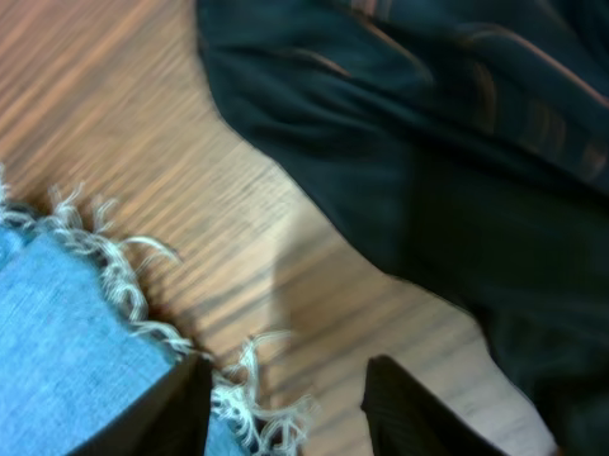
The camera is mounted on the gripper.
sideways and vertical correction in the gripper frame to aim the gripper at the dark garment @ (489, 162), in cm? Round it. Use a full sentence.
To center the dark garment @ (489, 162) on the tool axis, the gripper moves 5cm right and 4cm up.
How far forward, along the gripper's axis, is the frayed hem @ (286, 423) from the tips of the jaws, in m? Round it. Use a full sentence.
The along-axis distance from the fingertips to the frayed hem @ (286, 423) works out to 0.03m.
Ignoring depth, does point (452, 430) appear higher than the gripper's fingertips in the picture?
Nope.
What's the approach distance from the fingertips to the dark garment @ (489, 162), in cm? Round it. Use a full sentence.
The dark garment @ (489, 162) lies ahead of the gripper tips, along the gripper axis, by 3cm.
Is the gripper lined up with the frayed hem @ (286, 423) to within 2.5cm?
Nope.
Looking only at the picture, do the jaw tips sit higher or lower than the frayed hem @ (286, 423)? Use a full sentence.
In the picture, the jaw tips appear higher than the frayed hem @ (286, 423).
